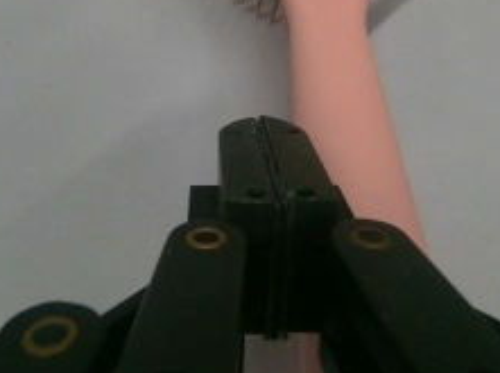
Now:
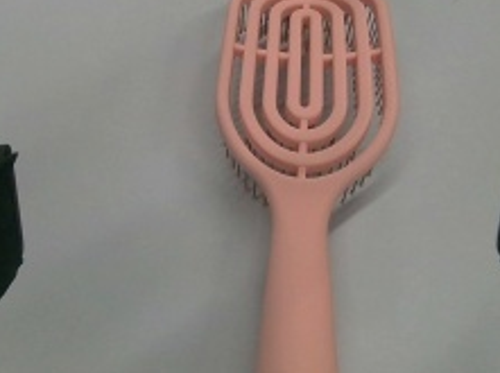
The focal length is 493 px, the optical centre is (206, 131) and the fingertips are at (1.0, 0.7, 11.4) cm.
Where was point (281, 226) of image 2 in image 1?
[305, 20]
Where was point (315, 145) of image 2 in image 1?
out of view
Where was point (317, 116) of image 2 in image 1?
out of view
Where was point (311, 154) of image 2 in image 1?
out of view
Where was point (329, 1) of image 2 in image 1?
out of view
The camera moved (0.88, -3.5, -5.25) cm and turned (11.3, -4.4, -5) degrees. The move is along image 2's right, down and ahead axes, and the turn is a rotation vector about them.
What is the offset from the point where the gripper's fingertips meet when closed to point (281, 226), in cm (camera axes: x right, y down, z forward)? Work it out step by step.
In image 1: (305, 20)
Lens distortion: small
With the camera's turn undone = (305, 20) rotated by (-11.3, 4.4, 5) degrees = (348, 128)
Disparity in y = 128 - 226 = -98 px
Pixels from centre = 128 - 131 = -3 px
Depth = (focal length · move down - pixels from centre · move ahead) / disparity = (493 · (-3.5) - (-3) · (-5.25)) / (-98) = (-1725.5 - 15.75) / (-98) = -1741.25 / (-98) = 17.8 cm
Right of the camera = (x - centre x) · depth / focal length = (281 - 206) · 17.8 / 493 = 2.7 cm
Down from the camera = (y - centre y) · depth / focal length = (226 - 131) · 17.8 / 493 = 3.4 cm
From the fingertips = (right, down, depth) - fingertips = (2.7, 3.4, 17.8) - (1.0, 0.7, 11.4) = (1.7, 2.7, 6.4) cm
Between the fingers? no
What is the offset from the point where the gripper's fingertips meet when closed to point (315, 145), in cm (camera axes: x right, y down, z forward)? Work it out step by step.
In image 1: out of view, so can't triangulate
Depth ≈ 19.5 cm
Right of the camera = (x - centre x) · depth / focal length = (315 - 206) · 19.5 / 493 = 4.3 cm
Down from the camera = (y - centre y) · depth / focal length = (145 - 131) · 19.5 / 493 = 0.6 cm
From the fingertips = (right, down, depth) - fingertips = (4.3, 0.6, 19.5) - (1.0, 0.7, 11.4) = (3.3, -0.1, 8.1) cm
Between the fingers? no
